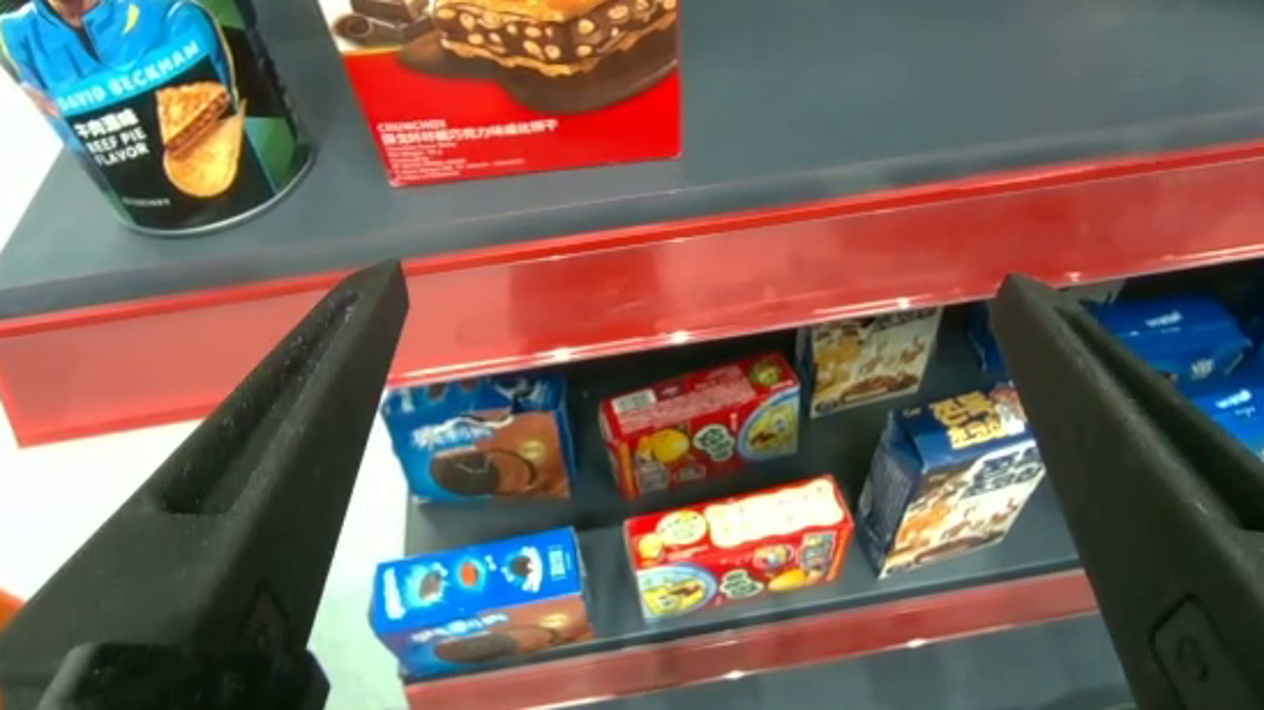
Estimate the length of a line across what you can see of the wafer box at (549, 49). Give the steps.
Physical span ~ 9.3 cm
Edge pixels: (340, 49), (674, 49)
Span in the image = 674 - 340 = 334 px
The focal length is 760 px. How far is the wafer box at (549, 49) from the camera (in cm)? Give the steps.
Distance = focal length * physical span / span in the image = 760 * 9.3 / 334 = 21.2 cm
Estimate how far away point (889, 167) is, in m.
0.24
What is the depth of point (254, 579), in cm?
7.7
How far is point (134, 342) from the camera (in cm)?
22.2
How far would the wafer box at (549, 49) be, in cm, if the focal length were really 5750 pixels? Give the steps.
Distance = focal length * physical span / span in the image = 5750 * 9.3 / 334 = 160.1 cm
